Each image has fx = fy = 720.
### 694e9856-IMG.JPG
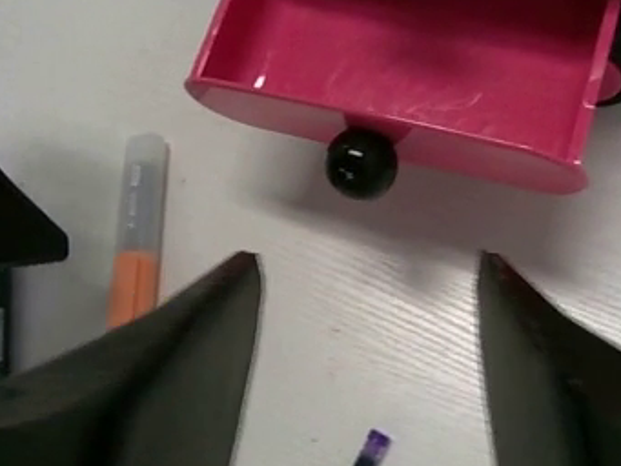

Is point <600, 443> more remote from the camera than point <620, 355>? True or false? False
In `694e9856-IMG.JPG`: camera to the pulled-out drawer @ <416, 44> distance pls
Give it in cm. 32.0 centimeters
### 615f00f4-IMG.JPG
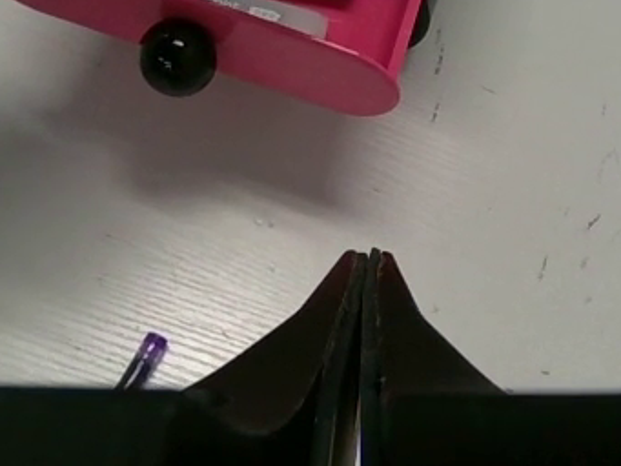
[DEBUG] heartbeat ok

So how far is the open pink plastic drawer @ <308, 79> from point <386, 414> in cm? 26.8 centimeters
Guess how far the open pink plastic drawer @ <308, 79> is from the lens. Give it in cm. 29.2 centimeters
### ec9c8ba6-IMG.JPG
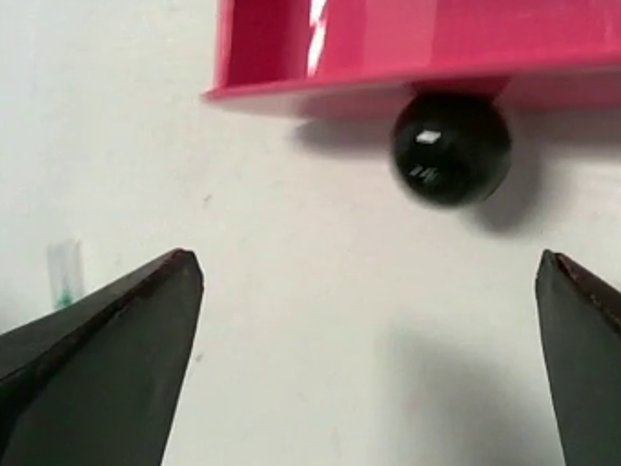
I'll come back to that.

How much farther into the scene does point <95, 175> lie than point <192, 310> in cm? 21.6 centimeters
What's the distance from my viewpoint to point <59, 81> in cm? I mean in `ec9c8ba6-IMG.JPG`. 41.8 centimeters
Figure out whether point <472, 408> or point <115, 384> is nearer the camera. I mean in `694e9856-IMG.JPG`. Point <115, 384>
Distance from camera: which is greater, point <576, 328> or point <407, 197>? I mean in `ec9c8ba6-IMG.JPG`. Point <407, 197>
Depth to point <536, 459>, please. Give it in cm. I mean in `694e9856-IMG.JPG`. 8.7 centimeters
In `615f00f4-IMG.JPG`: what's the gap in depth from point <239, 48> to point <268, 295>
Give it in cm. 5.4 centimeters
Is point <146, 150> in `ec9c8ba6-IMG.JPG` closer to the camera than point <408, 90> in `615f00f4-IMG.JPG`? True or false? True
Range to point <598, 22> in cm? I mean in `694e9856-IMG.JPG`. 27.3 centimeters
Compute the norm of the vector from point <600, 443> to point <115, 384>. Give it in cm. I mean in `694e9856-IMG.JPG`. 5.3 centimeters
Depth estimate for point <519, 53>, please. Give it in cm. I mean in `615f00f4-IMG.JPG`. 42.1 centimeters
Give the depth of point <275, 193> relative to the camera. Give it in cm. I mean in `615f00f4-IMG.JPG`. 36.1 centimeters
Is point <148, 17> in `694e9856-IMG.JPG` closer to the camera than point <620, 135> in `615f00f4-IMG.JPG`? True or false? False
